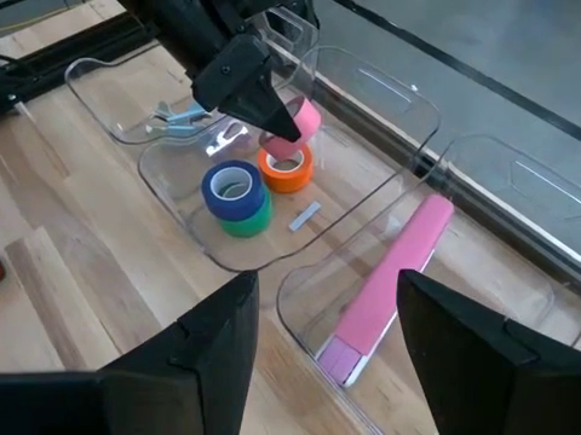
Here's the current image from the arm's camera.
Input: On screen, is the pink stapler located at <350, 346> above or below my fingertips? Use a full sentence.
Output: In the 2D image, the pink stapler located at <350, 346> is below the fingertips.
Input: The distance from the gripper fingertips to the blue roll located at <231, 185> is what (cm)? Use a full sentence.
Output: From the end effector fingertips to the blue roll located at <231, 185> it is 31.9 centimeters.
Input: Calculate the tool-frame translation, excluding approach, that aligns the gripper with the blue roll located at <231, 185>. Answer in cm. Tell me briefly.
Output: Move 7.7 centimeters left and 5.8 centimeters down.
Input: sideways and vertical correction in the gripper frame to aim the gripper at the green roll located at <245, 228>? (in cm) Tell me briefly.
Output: Move the gripper 6.3 centimeters left and 10.0 centimeters down.
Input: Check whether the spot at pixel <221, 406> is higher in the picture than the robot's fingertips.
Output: No.
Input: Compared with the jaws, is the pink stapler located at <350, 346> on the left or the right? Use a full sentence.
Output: For alignment with the pink stapler located at <350, 346>, the direction of travel is right.
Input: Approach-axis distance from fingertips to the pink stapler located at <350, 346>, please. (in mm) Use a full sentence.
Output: For the fingertips to be even with the pink stapler located at <350, 346>, the arm must advance 157 millimeters.
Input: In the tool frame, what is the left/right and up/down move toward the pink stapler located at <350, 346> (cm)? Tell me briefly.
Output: Go 3.3 centimeters right and 14.5 centimeters down.
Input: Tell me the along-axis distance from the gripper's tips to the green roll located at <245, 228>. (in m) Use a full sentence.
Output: For the fingertips to be even with the green roll located at <245, 228>, the arm must advance 0.288 meters.
